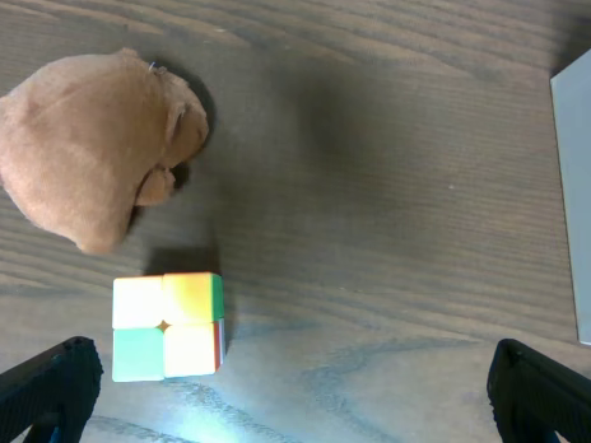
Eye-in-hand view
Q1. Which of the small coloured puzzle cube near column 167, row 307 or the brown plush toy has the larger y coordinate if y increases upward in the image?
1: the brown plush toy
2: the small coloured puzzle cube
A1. 1

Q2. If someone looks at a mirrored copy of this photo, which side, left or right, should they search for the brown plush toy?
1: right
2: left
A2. 1

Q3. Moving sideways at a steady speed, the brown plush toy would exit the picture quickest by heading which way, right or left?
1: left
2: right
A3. 1

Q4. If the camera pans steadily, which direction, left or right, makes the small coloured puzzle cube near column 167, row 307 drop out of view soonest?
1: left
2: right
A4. 2

